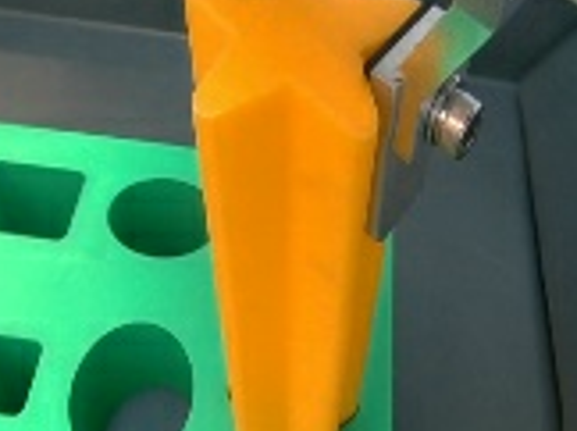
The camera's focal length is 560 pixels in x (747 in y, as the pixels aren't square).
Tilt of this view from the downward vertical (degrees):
41°
